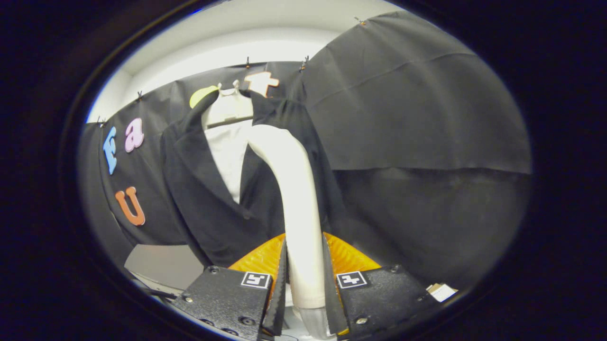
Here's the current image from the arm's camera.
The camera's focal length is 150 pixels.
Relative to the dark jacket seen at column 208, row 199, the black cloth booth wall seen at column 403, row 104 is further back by 8.3 cm.
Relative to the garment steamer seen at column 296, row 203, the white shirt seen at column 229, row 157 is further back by 16.0 cm.
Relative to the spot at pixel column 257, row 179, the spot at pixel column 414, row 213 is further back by 11.8 cm.
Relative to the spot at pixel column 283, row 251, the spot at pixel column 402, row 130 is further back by 26.7 cm.
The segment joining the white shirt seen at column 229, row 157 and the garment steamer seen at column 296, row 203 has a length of 22.8 cm.
